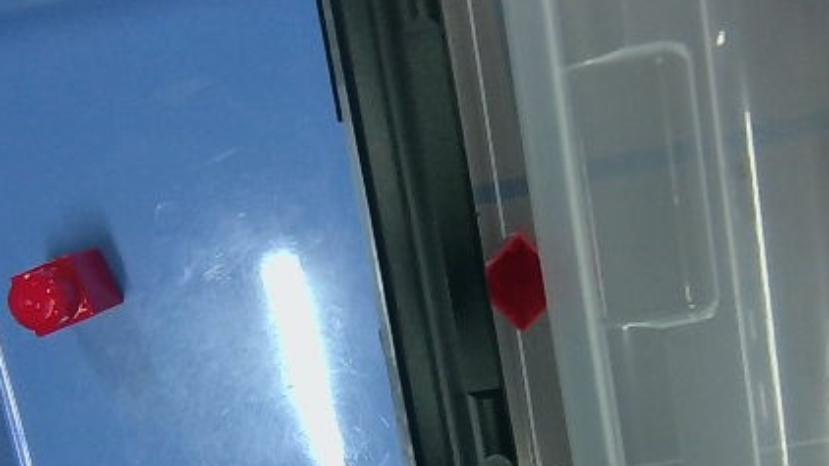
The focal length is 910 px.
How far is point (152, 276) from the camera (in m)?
0.458
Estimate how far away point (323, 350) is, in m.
0.461
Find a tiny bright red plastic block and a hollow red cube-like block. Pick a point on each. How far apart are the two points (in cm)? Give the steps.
Tiny bright red plastic block: at (513, 270), depth ≈ 39.3 cm
Hollow red cube-like block: at (73, 288), depth ≈ 42.3 cm
Difference across the image ≈ 20.1 cm
Depth difference = 42.3 − 39.3 = 3.0 cm
Distance = √(difference across the image² + depth difference²) = √(20.1² + 3.0²) = 20.3 cm
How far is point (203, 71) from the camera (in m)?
0.440
